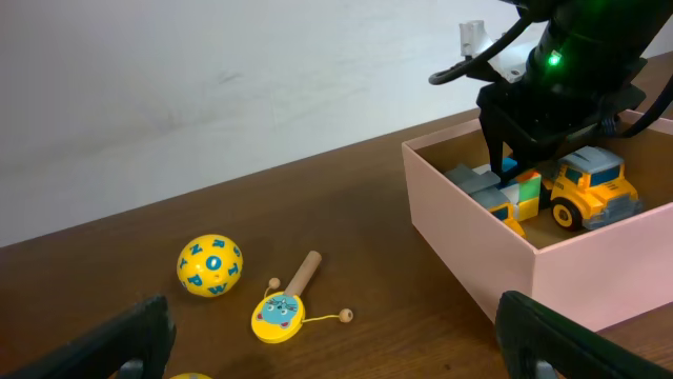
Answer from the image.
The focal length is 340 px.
The separation between the fingertips and the one-eyed yellow ball at (211, 257) measures 10.7 inches.
The separation between the fingertips and the small rattle toy at (279, 314) measures 9.4 inches.
